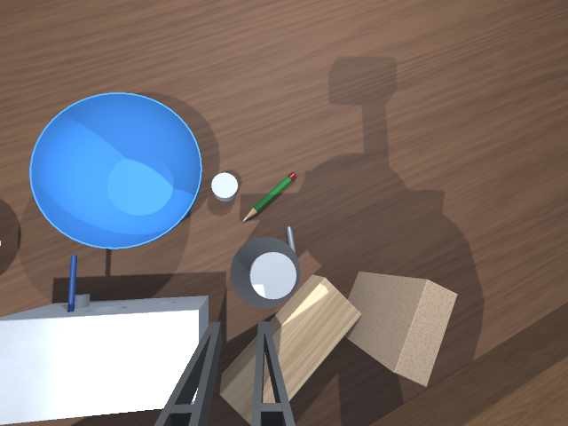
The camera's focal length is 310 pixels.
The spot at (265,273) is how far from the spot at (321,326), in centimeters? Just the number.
15.1
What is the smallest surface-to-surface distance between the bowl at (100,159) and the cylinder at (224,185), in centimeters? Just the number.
2.0
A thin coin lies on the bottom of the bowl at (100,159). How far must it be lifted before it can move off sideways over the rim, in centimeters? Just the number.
7.0
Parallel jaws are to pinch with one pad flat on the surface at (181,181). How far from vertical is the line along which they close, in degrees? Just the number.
46
